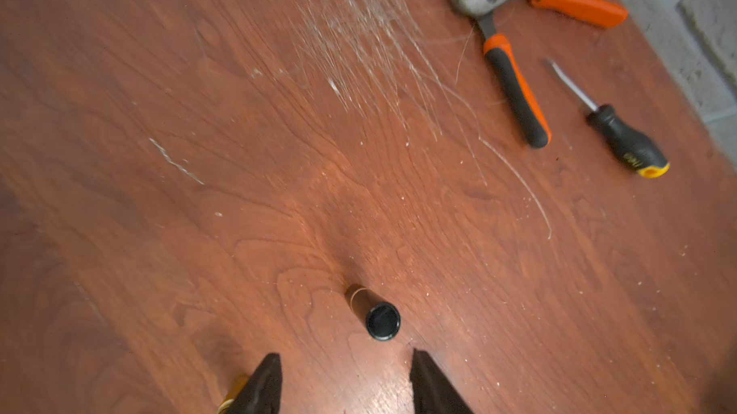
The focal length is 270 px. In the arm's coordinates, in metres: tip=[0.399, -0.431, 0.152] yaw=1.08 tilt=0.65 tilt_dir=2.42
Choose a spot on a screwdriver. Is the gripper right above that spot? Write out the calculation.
Screwdriver: at (633, 147)
Where the gripper would land: (322, 299)
Error right in the picture ≈ 0.318 m
Error up in the picture ≈ 0.136 m
Picture right, in the arm's axes = (cos(yaw), sin(yaw)) = (cos(1.08), sin(1.08)) = (0.471, 0.882)
Picture up, in the arm's axes = (-sin(yaw), cos(yaw)) = (-0.882, 0.471)
Move = error right × picture right + error up × picture up = 0.318 × (0.471, 0.882) + 0.136 × (-0.882, 0.471) = (0.030, 0.345) m
New position = tip + move = (0.399, -0.431) + (0.030, 0.345) = (0.429, -0.086) m
Distance to move = √(0.030² + 0.345²) = 0.346 m
Lined up (within 0.02 m)? 0.346 ≥ 0.02, so no
